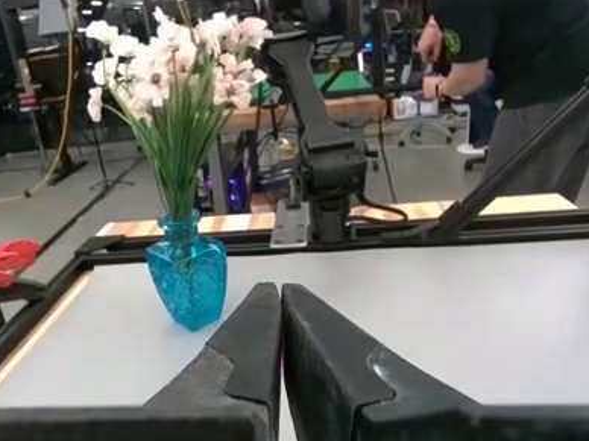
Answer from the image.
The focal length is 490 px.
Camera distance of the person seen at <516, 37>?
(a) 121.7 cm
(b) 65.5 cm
(a)
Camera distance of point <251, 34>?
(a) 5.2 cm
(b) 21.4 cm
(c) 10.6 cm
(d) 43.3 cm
(d)
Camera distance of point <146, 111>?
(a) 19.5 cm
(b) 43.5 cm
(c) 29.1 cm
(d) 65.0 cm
(b)
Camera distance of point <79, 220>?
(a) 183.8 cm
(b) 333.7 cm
(b)
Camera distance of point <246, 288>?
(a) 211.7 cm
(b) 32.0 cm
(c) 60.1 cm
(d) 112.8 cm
(c)
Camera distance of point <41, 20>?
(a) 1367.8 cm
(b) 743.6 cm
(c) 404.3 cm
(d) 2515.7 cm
(c)
